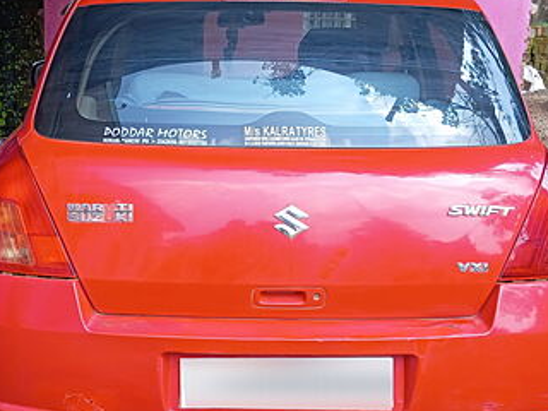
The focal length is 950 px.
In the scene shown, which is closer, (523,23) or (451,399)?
(451,399)

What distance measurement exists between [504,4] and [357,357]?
22.4ft

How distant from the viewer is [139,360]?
2.35 m

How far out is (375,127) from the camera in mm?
2593

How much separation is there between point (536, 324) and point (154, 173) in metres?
1.05

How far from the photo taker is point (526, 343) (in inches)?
97.1

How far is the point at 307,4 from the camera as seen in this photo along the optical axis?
276cm

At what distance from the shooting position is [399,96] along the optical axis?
8.80ft

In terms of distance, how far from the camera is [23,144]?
2.53 metres

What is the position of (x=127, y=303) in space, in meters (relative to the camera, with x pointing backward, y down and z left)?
(-2.38, 0.25, 0.37)

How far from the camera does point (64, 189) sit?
2383 millimetres

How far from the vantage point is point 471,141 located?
260 cm

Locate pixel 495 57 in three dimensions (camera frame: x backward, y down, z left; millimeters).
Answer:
(-2833, -428, -640)

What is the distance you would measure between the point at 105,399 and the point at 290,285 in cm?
56

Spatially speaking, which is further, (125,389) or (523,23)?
(523,23)

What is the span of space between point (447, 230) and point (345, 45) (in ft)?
2.19

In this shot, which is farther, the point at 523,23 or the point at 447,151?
the point at 523,23

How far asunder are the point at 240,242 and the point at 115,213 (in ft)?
1.06

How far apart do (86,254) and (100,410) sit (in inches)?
16.0

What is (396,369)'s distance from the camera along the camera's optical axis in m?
2.43

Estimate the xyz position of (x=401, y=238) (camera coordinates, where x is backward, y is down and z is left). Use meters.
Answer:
(-2.41, 0.08, -0.32)
